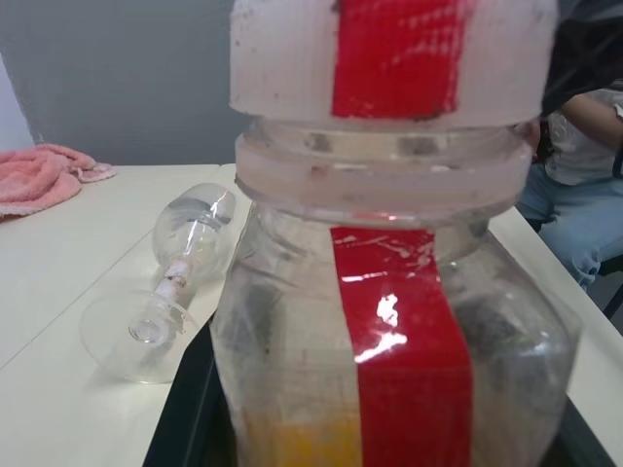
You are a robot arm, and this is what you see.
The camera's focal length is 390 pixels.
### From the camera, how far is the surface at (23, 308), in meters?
I'd estimate 0.306 meters.

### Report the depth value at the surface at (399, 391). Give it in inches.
The surface at (399, 391) sits about 2.5 inches away.

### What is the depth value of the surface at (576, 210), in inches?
Close to 36.8 inches.

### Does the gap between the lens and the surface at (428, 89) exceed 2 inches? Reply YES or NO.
YES

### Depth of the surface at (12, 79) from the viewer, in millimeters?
Depth: 692 millimeters.

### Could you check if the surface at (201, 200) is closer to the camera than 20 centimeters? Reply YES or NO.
NO

